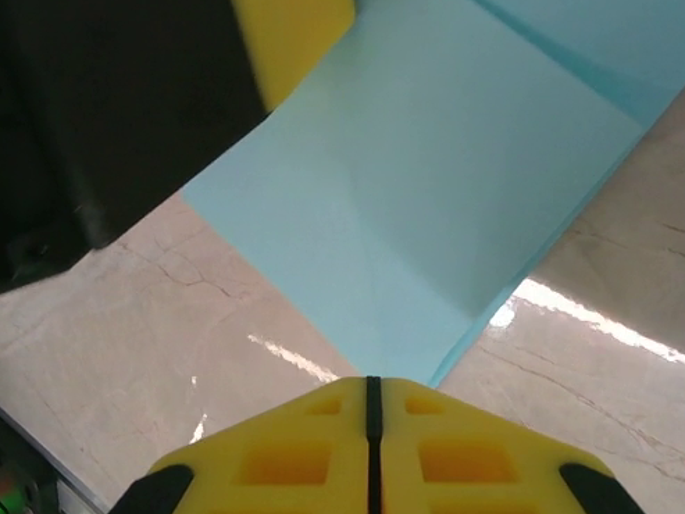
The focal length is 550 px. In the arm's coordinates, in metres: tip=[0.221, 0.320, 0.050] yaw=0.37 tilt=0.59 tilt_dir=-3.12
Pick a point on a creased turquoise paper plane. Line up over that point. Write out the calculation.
Creased turquoise paper plane: pixel (438, 150)
Where the gripper would land: (465, 314)
Offset right in the picture ≈ -0.007 m
Offset up in the picture ≈ 0.038 m
Picture right, in the arm's axes = (cos(yaw), sin(yaw)) = (cos(0.37), sin(0.37)) = (0.932, 0.362)
Picture up, in the arm's axes = (-sin(yaw), cos(yaw)) = (-0.362, 0.932)
Move = offset right × picture right + offset up × picture up = -0.007 × (0.932, 0.362) + 0.038 × (-0.362, 0.932) = (-0.020, 0.033) m
New position = tip + move = (0.221, 0.320) + (-0.020, 0.033) = (0.201, 0.353) m
Length of the move = √((-0.020)² + 0.033²) = 0.039 m
Lined up before the move (within 0.02 m)? 0.039 ≥ 0.02, so no
